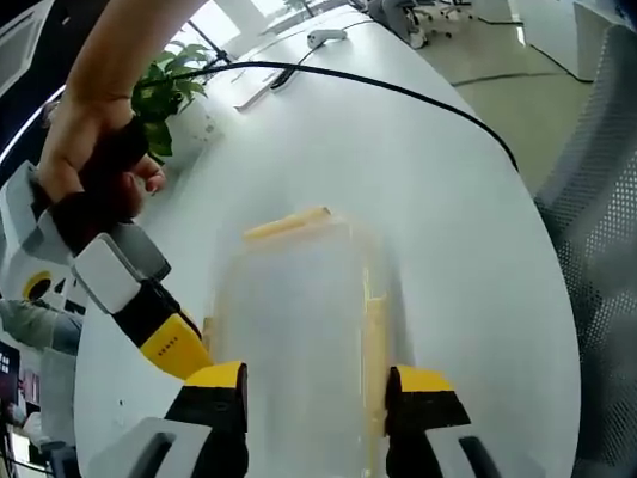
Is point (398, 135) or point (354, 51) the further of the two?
point (354, 51)

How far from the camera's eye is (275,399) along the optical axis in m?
0.18

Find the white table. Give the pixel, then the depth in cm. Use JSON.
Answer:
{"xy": [421, 158], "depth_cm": 22.7}

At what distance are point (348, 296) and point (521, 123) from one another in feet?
5.34

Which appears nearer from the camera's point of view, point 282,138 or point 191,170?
point 282,138

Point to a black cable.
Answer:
[398, 89]

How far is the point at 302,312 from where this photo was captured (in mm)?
199

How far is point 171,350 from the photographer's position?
98mm

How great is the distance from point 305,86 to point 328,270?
1.373 feet

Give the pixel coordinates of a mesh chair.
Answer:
[624, 230]

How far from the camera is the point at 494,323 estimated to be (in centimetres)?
13.2

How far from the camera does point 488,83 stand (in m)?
1.28

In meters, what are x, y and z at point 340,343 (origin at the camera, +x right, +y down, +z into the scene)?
(0.015, 0.076, 0.172)

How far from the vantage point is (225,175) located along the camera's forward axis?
1.345 ft

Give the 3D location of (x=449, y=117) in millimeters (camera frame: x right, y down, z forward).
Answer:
(148, -139, 235)

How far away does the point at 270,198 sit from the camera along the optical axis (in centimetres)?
30.7

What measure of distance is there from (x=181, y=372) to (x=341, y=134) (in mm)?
303

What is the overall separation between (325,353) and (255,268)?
12.5 cm

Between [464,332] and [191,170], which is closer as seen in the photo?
[464,332]

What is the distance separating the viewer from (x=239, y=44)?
9.433 ft

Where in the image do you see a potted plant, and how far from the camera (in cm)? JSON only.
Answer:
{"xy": [164, 92], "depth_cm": 40.6}

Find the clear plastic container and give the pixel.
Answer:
(301, 361)
